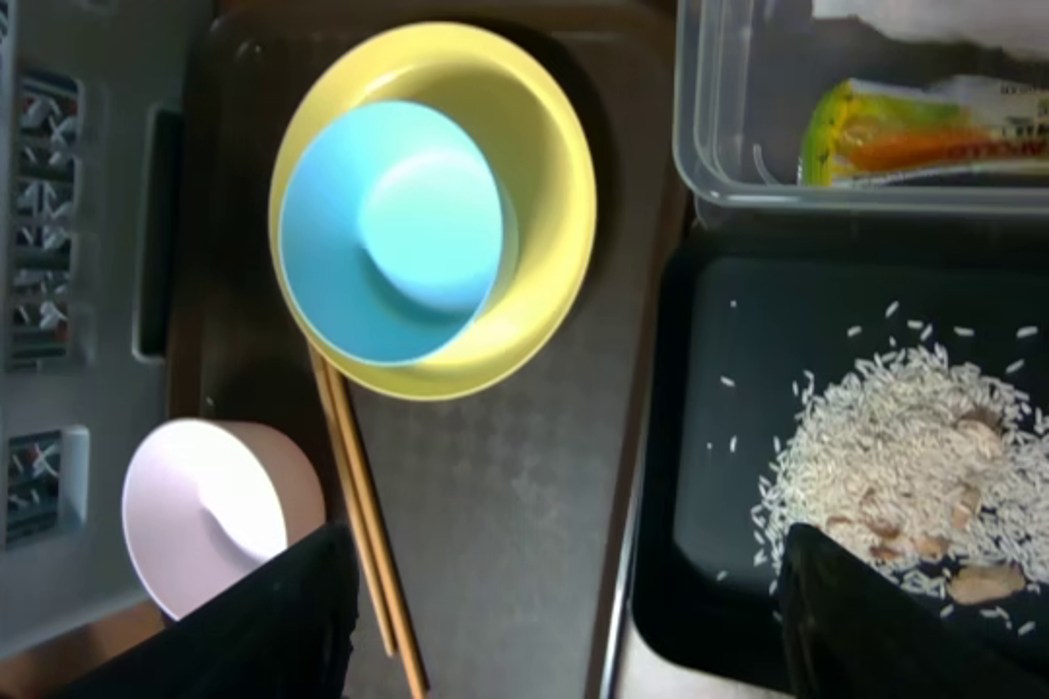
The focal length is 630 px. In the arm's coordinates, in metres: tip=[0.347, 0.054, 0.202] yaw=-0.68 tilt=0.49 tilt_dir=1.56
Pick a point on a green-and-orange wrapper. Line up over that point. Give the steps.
Green-and-orange wrapper: at (997, 134)
Spot straight below the gripper: (706, 401)
Gap right in the image ≈ 0.106 m
Gap up in the image ≈ 0.106 m
Image right, in the arm's axes = (cos(yaw), sin(yaw)) = (cos(-0.68), sin(-0.68)) = (0.778, -0.629)
Image up, in the arm's axes = (-sin(yaw), cos(yaw)) = (0.629, 0.778)
Move = gap right × image right + gap up × image up = 0.106 × (0.778, -0.629) + 0.106 × (0.629, 0.778) = (0.149, 0.016) m
Goal = tip + move = (0.347, 0.054) + (0.149, 0.016) = (0.496, 0.070) m
Length of the move = √(0.149² + 0.016²) = 0.150 m
Lined up already (within 0.02 m)? 0.150 ≥ 0.02, so no
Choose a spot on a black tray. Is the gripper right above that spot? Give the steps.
Black tray: at (725, 309)
Spot straight below the gripper: (706, 401)
Gap right in the image ≈ 0.008 m
Gap up in the image ≈ 0.043 m
Image right, in the arm's axes = (cos(yaw), sin(yaw)) = (cos(-0.68), sin(-0.68)) = (0.778, -0.629)
Image up, in the arm's axes = (-sin(yaw), cos(yaw)) = (0.629, 0.778)
Move = gap right × image right + gap up × image up = 0.008 × (0.778, -0.629) + 0.043 × (0.629, 0.778) = (0.033, 0.028) m
Goal = tip + move = (0.347, 0.054) + (0.033, 0.028) = (0.380, 0.082) m
Length of the move = √(0.033² + 0.028²) = 0.043 m
Lined up (within 0.02 m)? 0.043 ≥ 0.02, so no
